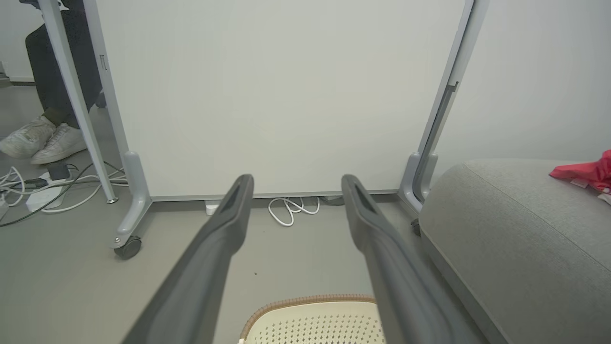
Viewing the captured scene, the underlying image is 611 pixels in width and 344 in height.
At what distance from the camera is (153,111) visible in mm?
644

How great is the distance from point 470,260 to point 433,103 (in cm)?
50.6

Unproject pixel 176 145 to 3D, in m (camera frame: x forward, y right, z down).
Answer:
(0.701, -0.391, -0.059)

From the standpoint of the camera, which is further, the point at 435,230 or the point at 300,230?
the point at 300,230

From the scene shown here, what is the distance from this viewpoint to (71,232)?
0.695 metres

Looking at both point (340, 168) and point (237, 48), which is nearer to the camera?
point (237, 48)

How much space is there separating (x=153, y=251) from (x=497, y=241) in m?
0.860

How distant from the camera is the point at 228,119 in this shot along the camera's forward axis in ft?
2.261

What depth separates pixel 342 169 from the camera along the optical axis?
0.844 m

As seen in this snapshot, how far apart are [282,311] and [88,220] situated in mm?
763

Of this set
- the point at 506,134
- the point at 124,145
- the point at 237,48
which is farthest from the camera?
the point at 506,134

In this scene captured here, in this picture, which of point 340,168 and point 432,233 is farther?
point 340,168

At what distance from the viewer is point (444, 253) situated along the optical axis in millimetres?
584

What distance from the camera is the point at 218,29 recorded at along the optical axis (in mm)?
579

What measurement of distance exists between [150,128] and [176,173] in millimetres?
158

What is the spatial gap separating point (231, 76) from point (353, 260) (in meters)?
0.640

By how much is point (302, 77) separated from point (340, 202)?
1.679ft

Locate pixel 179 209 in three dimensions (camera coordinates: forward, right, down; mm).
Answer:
(836, -455, 161)

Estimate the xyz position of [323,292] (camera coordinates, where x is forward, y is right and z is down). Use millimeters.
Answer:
(603, 47, 334)

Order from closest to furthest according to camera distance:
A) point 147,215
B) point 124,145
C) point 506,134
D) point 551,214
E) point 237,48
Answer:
point 551,214 < point 237,48 < point 124,145 < point 147,215 < point 506,134

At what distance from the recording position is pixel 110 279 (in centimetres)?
57.9

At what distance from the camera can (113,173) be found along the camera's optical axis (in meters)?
1.007

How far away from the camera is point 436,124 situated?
82.8 centimetres
